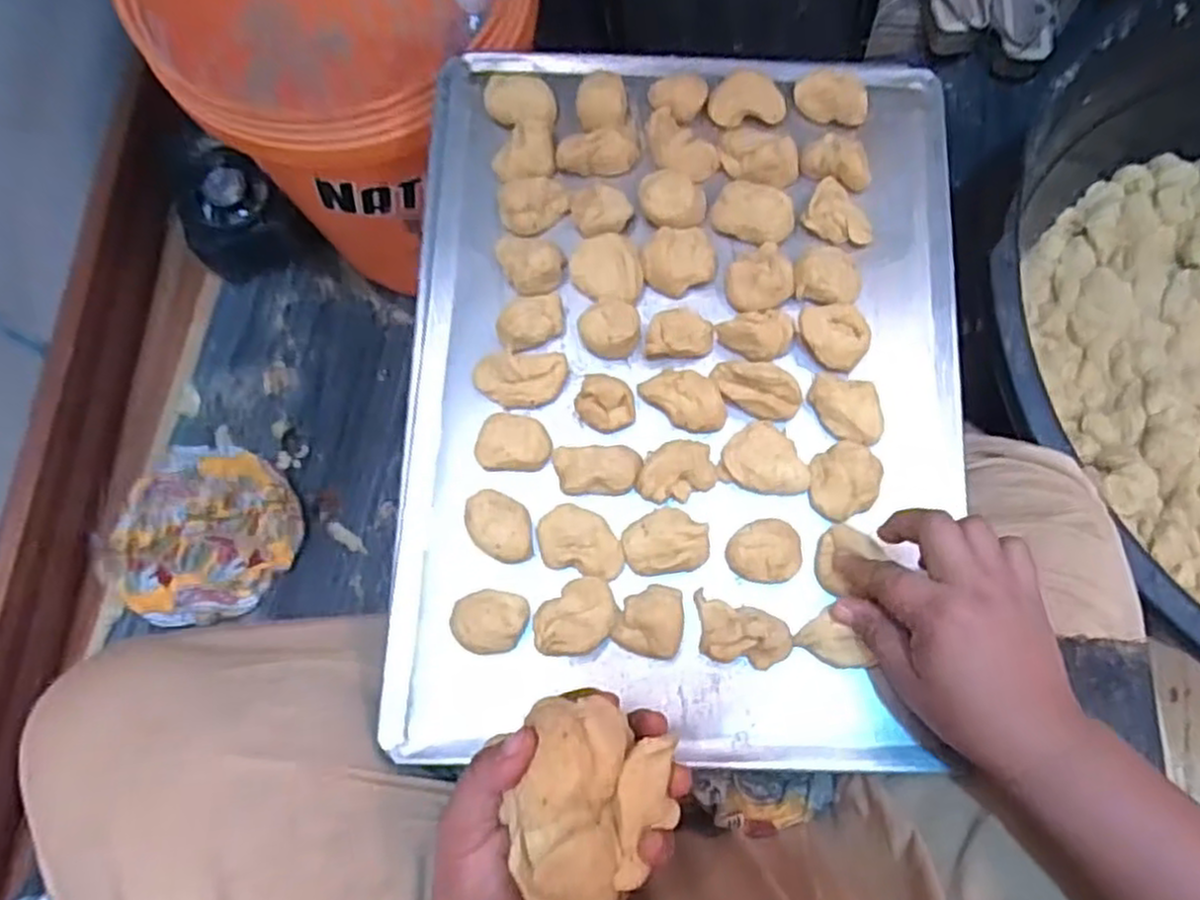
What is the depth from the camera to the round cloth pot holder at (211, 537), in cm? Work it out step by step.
Opposite edges: (100, 538), (304, 537)
Physical size across the line of sight ≈ 21.1 cm
Size in the image = √((304 − 100)² + (538 − 537)²) = 204 px
Focal length ≈ 770 px
Depth = focal length × physical size / size in the image = 770 × 21.1 / 204 = 79.6 cm
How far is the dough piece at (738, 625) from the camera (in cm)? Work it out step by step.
Opposite edges: (699, 619), (793, 647)
Physical size across the line of sight ≈ 5.4 cm
Size in the image = √((793 − 699)² + (647 − 619)²) = 98 px
Depth = focal length × physical size / size in the image = 770 × 5.4 / 98 = 42.4 cm
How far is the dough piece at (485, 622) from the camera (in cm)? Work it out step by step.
Opposite edges: (449, 620), (528, 620)
Physical size across the line of sight ≈ 4.4 cm
Size in the image = 528 − 449 = 79 px
Depth = focal length × physical size / size in the image = 770 × 4.4 / 79 = 42.9 cm
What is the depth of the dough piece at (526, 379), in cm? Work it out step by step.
Opposite edges: (473, 376), (567, 379)
Physical size across the line of sight ≈ 5.6 cm
Size in the image = √((567 − 473)² + (379 − 376)²) = 94 px
Depth = focal length × physical size / size in the image = 770 × 5.6 / 94 = 45.9 cm
